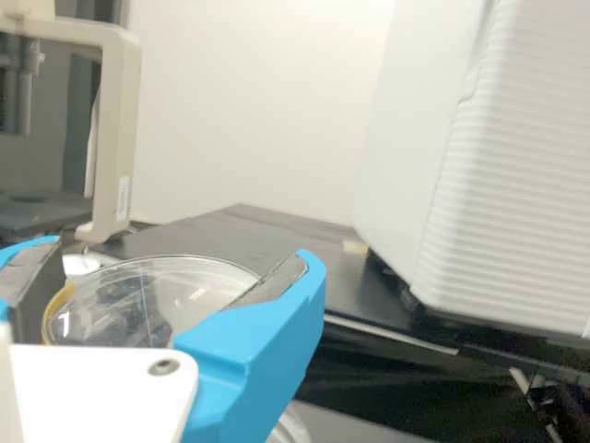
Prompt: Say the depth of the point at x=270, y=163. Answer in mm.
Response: 1035

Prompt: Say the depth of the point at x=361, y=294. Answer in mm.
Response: 487

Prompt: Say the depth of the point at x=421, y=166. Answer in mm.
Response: 405

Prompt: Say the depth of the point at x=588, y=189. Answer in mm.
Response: 316

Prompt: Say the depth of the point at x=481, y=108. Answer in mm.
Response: 314

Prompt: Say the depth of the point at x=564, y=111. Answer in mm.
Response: 308

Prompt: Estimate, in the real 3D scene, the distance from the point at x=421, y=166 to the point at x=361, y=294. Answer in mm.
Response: 168

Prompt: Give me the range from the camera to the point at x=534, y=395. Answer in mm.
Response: 640

